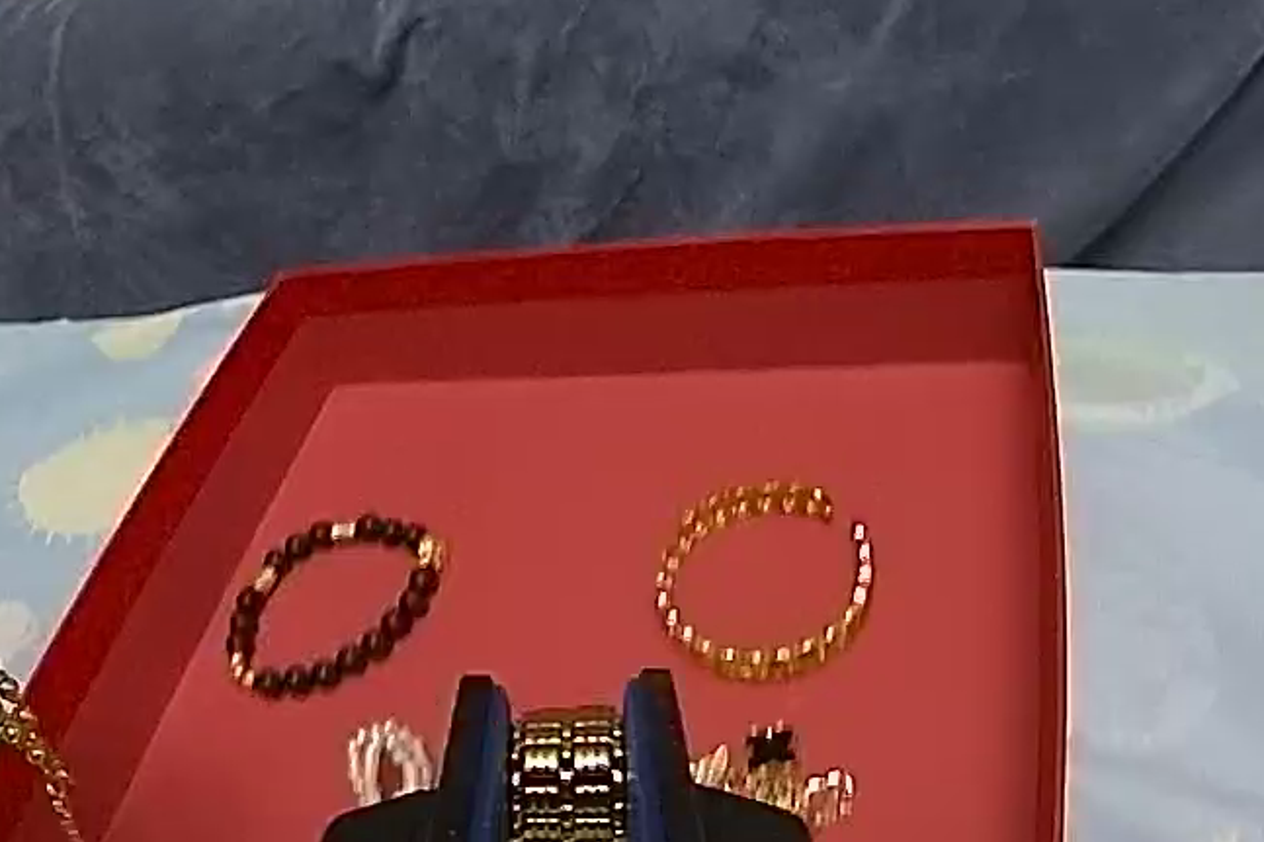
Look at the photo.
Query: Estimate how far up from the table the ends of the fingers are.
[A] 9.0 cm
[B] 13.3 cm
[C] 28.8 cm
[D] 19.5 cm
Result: [B]
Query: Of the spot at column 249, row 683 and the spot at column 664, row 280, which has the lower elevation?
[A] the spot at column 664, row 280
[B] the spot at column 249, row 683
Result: [B]
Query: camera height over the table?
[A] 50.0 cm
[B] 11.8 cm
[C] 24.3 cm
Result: [C]
